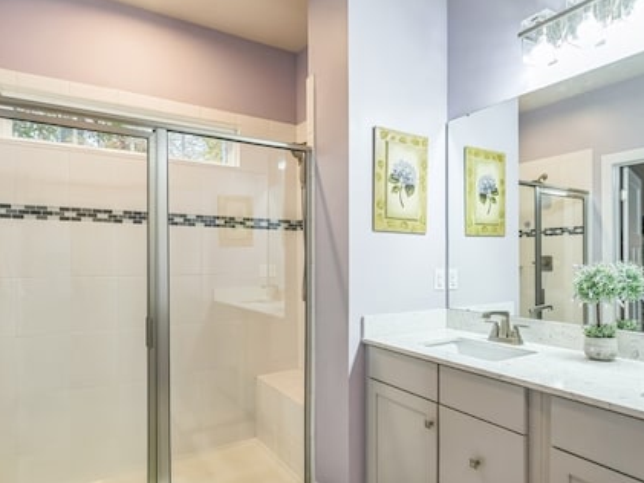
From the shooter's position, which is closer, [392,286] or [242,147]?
[392,286]

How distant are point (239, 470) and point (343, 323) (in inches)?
44.5

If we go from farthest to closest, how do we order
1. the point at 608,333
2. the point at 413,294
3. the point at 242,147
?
the point at 242,147, the point at 413,294, the point at 608,333

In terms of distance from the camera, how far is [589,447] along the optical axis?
108 centimetres

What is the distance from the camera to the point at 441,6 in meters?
2.37

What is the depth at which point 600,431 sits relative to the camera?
1062 millimetres

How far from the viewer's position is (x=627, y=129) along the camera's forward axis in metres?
1.60

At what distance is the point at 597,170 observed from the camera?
170 cm

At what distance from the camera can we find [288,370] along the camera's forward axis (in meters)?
2.55

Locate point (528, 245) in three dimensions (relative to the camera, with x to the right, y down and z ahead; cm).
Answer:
(98, 2, 196)

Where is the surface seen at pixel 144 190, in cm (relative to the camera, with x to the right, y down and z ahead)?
(-86, -24, 227)

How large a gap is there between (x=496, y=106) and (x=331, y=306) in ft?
4.20

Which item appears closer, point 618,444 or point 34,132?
point 618,444

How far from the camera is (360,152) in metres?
2.07

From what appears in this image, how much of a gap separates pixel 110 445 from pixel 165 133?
67.0 inches

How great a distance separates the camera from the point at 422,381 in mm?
1664

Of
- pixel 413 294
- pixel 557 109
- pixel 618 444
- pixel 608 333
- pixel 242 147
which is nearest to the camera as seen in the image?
pixel 618 444

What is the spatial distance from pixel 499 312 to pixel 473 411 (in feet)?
2.14

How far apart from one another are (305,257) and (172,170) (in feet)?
2.60

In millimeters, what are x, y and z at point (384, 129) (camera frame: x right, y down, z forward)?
(315, -541, 2132)

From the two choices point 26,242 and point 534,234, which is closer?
point 534,234

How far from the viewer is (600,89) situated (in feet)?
5.56

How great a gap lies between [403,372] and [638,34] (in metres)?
1.58
